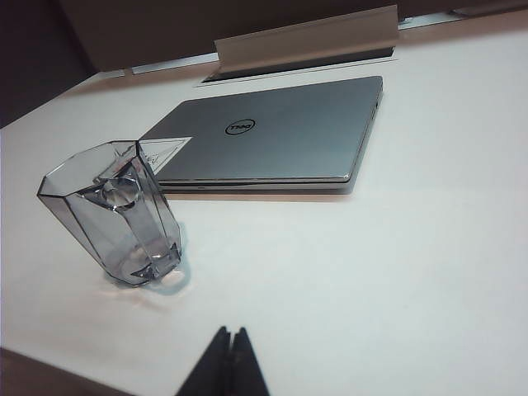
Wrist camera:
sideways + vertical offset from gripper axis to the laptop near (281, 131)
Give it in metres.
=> 0.017 to the right, 0.080 down
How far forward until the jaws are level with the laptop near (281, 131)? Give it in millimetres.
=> 345
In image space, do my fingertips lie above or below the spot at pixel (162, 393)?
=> above
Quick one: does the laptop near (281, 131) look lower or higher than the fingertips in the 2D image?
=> higher
